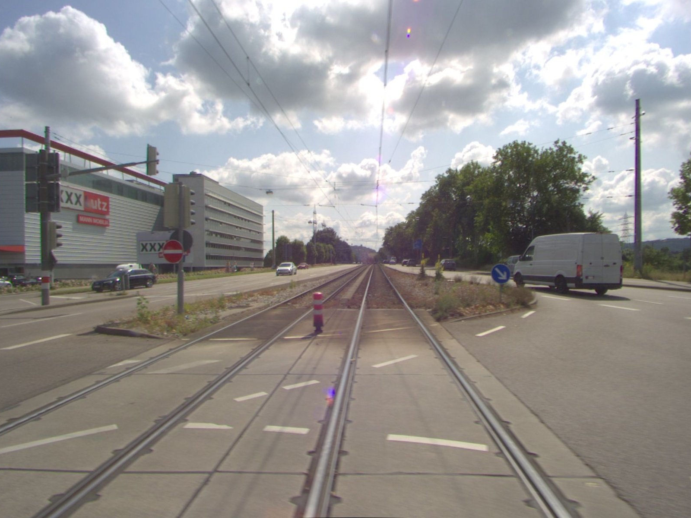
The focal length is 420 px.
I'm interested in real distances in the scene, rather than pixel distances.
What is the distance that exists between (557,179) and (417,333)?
43541 mm

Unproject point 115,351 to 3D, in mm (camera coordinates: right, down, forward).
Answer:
(-3907, 1509, 7227)

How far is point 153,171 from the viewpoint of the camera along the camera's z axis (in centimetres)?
1738

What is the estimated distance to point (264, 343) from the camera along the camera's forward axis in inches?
308

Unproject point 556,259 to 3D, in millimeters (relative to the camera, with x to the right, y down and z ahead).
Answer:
(9318, 34, 18649)

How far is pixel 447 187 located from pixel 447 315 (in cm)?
6737

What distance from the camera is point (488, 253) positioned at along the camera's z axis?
6158 cm

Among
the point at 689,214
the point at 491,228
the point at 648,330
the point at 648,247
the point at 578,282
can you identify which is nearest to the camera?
the point at 648,330

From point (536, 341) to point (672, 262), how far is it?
1423 inches

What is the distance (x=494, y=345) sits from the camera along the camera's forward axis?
7361 mm

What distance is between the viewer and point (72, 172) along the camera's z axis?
693 inches

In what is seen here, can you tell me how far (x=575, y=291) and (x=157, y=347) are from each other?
16.3m

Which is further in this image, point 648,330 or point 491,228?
point 491,228

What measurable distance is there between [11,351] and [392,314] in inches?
326

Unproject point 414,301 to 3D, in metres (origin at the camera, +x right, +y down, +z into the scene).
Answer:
(2.66, 1.58, 16.24)

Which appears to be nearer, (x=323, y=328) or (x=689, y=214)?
(x=323, y=328)

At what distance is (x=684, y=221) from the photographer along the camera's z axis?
85.2 feet

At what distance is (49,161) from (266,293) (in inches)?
412

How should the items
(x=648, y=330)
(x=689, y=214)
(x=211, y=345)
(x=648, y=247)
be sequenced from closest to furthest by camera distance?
(x=211, y=345), (x=648, y=330), (x=689, y=214), (x=648, y=247)

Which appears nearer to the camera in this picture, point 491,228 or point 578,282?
point 578,282

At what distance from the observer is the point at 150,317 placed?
1030 centimetres

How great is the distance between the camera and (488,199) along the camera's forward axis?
4962 cm

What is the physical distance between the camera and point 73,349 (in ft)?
24.4
